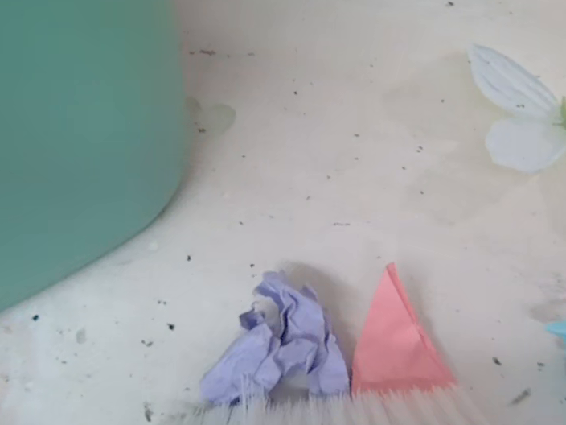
Operator: Which object has the greater depth, the surface at (108, 296) or the surface at (95, 4)?
Robot: surface at (108, 296)
Operator: Camera-to-surface at (136, 86) range, in meters? Roughly is fine. Just the number.
Robot: 0.18
Operator: Can you tell how far the surface at (16, 63) is from the camera, in meters? Roughly is fine. Just the number.
Robot: 0.14
Operator: Say the depth of the surface at (113, 210). In meters, please. Roughly is fine. Just the number.
Robot: 0.21
